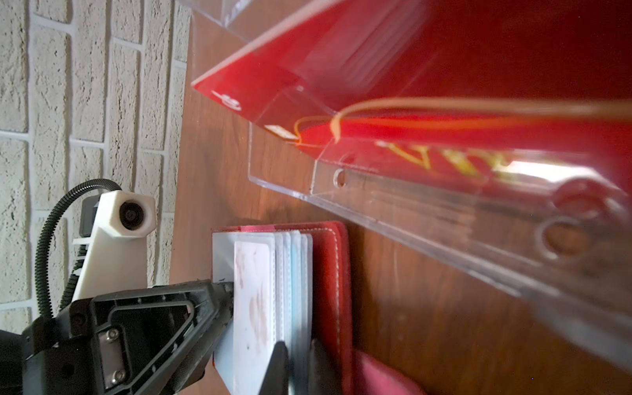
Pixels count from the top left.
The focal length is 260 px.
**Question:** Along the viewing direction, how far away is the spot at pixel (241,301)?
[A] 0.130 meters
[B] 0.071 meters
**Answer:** [A]

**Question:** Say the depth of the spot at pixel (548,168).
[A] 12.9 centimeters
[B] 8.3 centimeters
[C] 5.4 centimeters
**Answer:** [C]

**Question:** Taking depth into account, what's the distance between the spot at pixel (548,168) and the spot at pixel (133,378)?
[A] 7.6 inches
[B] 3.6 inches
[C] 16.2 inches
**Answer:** [A]

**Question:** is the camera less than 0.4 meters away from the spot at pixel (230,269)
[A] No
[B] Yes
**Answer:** [B]

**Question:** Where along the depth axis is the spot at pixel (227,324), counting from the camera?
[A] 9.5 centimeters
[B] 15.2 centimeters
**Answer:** [B]

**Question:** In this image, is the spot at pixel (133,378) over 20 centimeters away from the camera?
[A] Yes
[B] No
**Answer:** [B]

